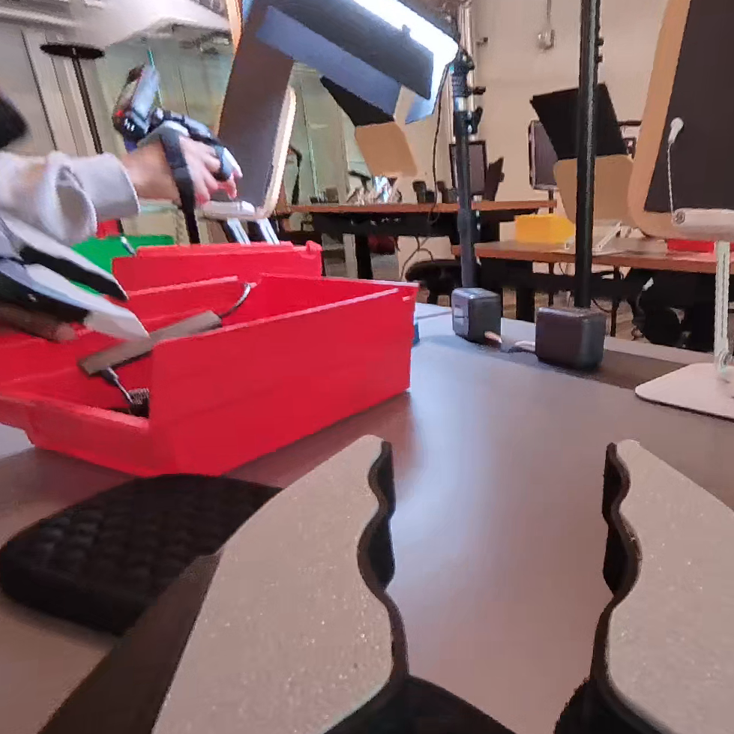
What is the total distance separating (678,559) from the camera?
0.080 meters

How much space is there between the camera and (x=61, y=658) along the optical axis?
28.1 cm

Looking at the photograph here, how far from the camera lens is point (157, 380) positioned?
0.419 meters

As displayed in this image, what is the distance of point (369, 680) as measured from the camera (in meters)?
0.069

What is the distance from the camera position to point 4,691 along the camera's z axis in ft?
0.867

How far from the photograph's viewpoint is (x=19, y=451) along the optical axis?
0.549 meters

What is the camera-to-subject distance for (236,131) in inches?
55.39

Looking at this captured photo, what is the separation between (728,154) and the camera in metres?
0.510

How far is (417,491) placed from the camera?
40.3 centimetres
